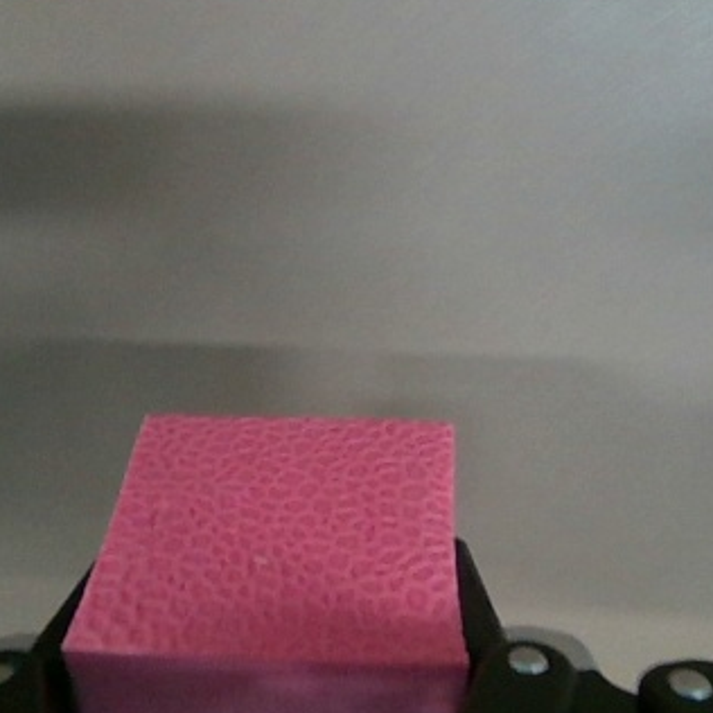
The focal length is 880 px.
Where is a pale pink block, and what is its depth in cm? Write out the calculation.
Location: (265, 644)
Endpoints: (82, 605), (456, 605)
Span in pixels = 456 - 82 = 374 px
True span: about 5.2 cm
Distance from the camera = focal length * true span / span in pixels = 880 * 5.2 / 374 = 12.2 cm
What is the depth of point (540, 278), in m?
0.229
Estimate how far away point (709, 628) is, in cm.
24.9
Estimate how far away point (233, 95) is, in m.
0.224
